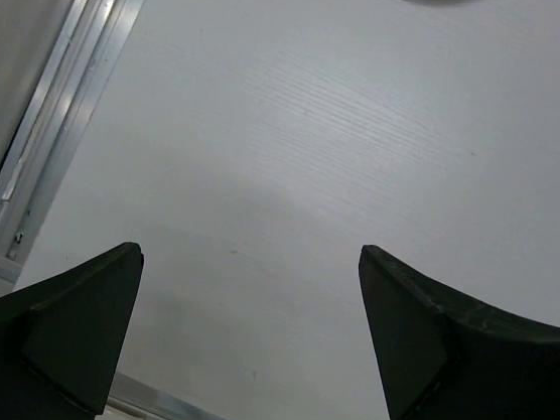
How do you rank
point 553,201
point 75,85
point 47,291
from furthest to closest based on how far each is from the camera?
point 553,201, point 75,85, point 47,291

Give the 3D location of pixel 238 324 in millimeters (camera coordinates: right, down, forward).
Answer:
(-35, 96, 330)

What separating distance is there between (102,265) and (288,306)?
23.4 cm

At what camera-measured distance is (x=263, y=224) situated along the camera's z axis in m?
0.33

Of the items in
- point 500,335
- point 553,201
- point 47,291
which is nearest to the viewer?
point 500,335

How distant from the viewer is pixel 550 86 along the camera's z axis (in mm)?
343

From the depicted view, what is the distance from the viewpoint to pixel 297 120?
328mm

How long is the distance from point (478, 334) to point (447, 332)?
1.2 centimetres

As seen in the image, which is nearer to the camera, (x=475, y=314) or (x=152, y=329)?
(x=475, y=314)

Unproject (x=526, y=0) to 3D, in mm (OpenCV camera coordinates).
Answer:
(208, -177, 340)

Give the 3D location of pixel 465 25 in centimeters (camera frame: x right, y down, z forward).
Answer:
(15.6, -15.5, 33.6)

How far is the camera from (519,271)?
1.133 ft

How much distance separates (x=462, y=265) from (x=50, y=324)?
0.33 meters

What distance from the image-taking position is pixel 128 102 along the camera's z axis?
0.32m

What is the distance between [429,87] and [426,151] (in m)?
0.05

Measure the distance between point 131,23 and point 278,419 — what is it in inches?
14.00

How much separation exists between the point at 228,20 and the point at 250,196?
0.480 ft

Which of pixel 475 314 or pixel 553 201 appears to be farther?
pixel 553 201

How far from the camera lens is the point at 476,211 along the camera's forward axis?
1.120 ft

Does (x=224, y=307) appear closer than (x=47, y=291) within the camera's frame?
No

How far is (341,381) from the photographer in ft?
1.10

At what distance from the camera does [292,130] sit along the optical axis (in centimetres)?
32.8

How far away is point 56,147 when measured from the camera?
0.33 meters
